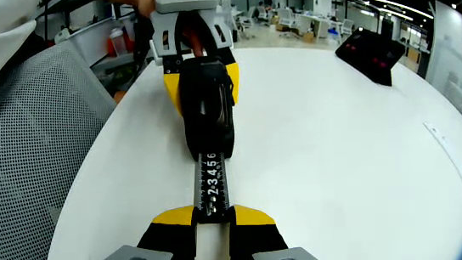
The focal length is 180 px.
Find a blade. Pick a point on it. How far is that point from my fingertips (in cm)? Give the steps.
Where the fingertips would meet: at (218, 198), depth ≈ 12.5 cm
Blade: at (212, 204), depth ≈ 11.5 cm
Ahead = object depth − fingertip depth = 11.5 − 12.5 = -1.0 cm
Right of the fingertips ≈ -0.5 cm
Down from the fingertips ≈ -0.1 cm
Straight-line distance = √(ahead² + right² + down²) = √((-1.0)² + (-0.5)² + (-0.1)²) = 1.1 cm
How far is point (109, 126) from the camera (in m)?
0.244
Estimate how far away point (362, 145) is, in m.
0.162
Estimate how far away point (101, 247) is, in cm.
9.4
